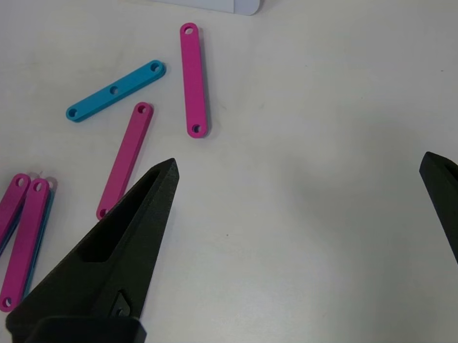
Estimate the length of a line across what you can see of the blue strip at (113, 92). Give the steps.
True span ≈ 11.9 cm
Endpoints: (68, 118), (164, 64)
Apparent span = √((164 − 68)² + (118 − 64)²) = 110 px
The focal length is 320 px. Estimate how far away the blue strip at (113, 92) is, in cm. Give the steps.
Depth = focal length × true span ÷ apparent span = 320 × 11.9 ÷ 110 = 34.6 cm
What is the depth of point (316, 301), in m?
0.279
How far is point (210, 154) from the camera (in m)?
0.318
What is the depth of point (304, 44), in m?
0.332
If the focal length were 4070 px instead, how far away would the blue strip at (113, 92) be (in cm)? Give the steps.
Depth = focal length × true span ÷ apparent span = 4070 × 11.9 ÷ 110 = 440.3 cm
